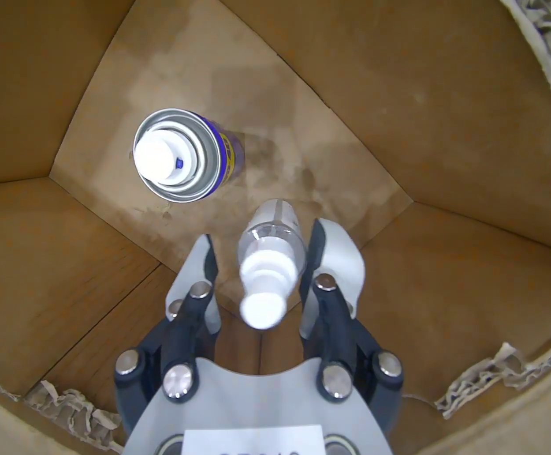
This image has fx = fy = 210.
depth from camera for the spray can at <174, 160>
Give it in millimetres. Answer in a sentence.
The distance between the lens and the spray can at <174, 160> is 82 millimetres.
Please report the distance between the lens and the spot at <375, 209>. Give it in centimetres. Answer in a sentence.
In camera coordinates, the spot at <375, 209> has a depth of 20.0 centimetres.
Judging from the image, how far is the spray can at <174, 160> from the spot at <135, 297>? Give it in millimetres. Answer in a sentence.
Measured in 3D, the distance from the spray can at <174, 160> to the spot at <135, 297> is 145 millimetres.
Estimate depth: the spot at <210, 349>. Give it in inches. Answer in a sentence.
The range from the camera to the spot at <210, 349> is 3.2 inches.
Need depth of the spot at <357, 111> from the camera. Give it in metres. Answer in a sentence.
Measured from the camera, the spot at <357, 111> is 0.140 metres away.
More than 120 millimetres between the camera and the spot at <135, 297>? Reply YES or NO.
YES.
